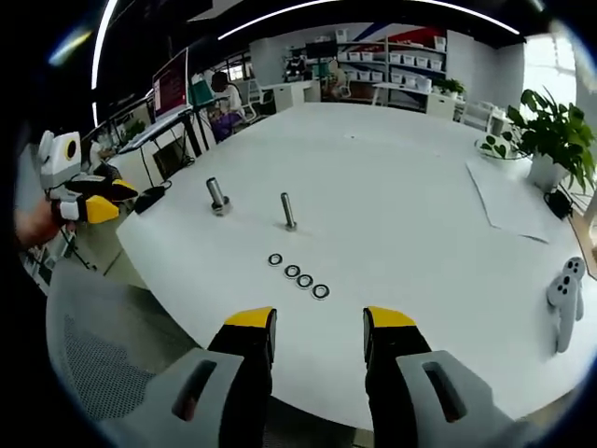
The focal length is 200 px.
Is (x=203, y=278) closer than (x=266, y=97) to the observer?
Yes

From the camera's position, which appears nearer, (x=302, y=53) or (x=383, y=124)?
(x=383, y=124)

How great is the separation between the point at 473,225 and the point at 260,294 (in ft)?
1.131

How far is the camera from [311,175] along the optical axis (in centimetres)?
39.3

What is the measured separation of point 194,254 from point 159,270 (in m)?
0.079

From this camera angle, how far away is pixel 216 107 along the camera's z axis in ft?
6.568

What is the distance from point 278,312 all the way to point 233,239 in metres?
0.140

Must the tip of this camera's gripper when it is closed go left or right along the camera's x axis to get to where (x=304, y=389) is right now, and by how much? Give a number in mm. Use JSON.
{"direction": "left", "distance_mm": 19}

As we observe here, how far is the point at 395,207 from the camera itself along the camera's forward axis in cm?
30.1

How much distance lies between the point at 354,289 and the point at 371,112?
2.799ft

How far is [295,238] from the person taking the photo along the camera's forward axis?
0.274 meters

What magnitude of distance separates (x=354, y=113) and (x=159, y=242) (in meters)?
0.866

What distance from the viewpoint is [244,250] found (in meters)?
0.266

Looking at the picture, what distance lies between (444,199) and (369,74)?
16.710 ft

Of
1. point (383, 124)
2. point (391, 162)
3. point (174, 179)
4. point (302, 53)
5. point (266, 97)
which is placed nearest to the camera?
point (391, 162)

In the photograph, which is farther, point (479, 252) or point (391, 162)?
point (391, 162)

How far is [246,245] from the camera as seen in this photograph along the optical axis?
0.892ft

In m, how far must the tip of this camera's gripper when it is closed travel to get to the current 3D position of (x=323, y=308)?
0.078

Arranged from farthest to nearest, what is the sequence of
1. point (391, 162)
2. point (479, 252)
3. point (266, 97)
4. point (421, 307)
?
point (266, 97) → point (391, 162) → point (479, 252) → point (421, 307)

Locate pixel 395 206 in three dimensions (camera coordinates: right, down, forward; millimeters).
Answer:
(134, -27, 302)

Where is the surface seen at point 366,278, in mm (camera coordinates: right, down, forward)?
(62, 65, 218)

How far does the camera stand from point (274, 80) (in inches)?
169.61

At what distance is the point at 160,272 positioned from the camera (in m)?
0.244

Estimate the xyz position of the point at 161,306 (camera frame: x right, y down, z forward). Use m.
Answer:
(-0.217, 0.120, 0.202)

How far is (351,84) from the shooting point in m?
4.052

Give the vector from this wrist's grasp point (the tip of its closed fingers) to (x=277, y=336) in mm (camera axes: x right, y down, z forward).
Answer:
(-48, 61, 49)

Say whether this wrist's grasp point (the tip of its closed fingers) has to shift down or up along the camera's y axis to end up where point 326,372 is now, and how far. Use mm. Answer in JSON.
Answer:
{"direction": "down", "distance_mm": 85}
